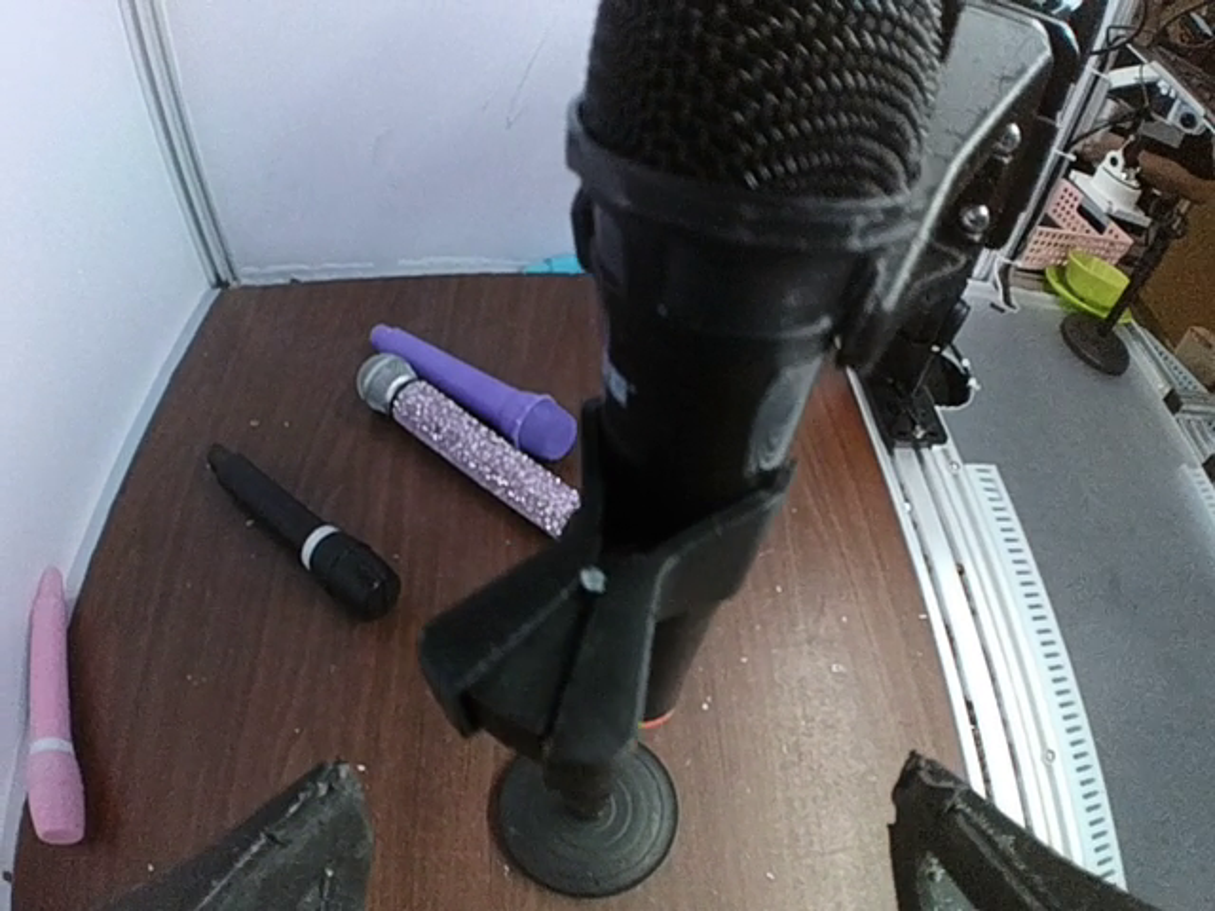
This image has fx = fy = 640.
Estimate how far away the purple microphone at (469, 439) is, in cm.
49.3
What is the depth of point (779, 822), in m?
0.36
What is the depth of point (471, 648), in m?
0.10
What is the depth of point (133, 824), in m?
0.31
